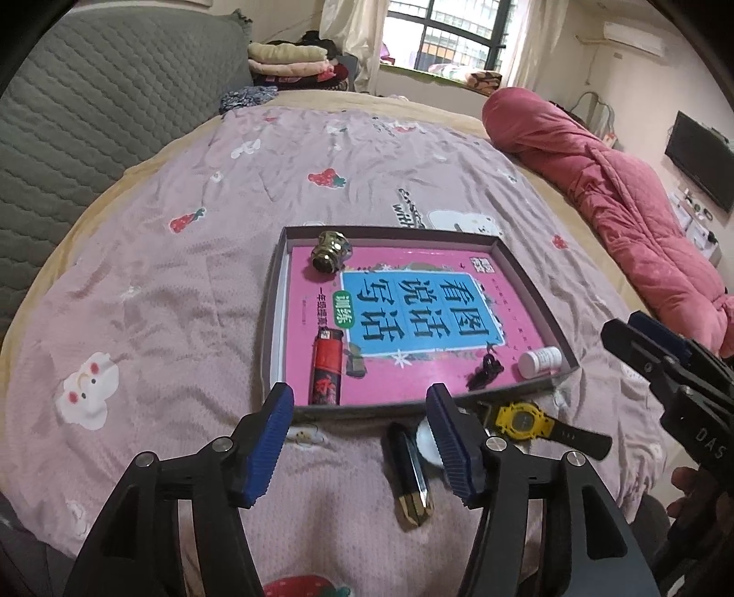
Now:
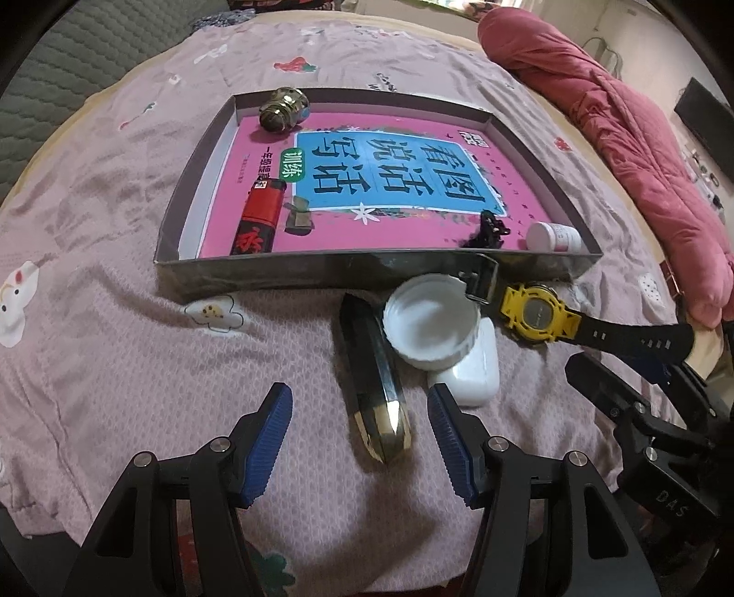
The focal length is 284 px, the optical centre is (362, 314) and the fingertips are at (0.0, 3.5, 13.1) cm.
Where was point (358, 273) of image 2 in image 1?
[399, 410]
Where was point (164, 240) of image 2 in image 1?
[263, 383]
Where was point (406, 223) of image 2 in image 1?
[431, 366]
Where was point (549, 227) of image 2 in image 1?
[534, 355]
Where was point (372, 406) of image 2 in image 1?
[411, 492]
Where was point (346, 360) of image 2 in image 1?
[391, 463]
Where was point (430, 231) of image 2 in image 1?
[447, 370]
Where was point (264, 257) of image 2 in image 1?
[342, 407]
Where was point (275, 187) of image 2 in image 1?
[336, 337]
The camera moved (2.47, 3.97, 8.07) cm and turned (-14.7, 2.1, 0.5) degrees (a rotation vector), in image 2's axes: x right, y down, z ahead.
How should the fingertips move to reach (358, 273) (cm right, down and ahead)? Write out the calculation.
Match in image 1: (399, 410)
Lens distortion: too large to triangulate
Depth ≈ 14.1 cm
Right of the camera = (x - centre x) * depth / focal length = (358 - 362) * 14.1 / 284 = -0.2 cm
Down from the camera = (y - centre y) * depth / focal length = (273 - 314) * 14.1 / 284 = -2.0 cm
Offset = (right, down, depth) - fingertips = (-0.2, -2.0, 14.1) - (0.0, 3.5, 13.1) = (-0.2, -5.5, 1.0) cm
Between the fingers? no
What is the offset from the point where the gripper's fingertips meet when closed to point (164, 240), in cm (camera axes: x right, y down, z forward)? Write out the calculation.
Match in image 1: (263, 383)
Lens distortion: too large to triangulate
Depth ≈ 11.9 cm
Right of the camera ≈ -10.4 cm
Down from the camera ≈ -3.9 cm
Offset = (right, down, depth) - fingertips = (-10.4, -3.9, 11.9) - (0.0, 3.5, 13.1) = (-10.4, -7.4, -1.2) cm
Between the fingers? no
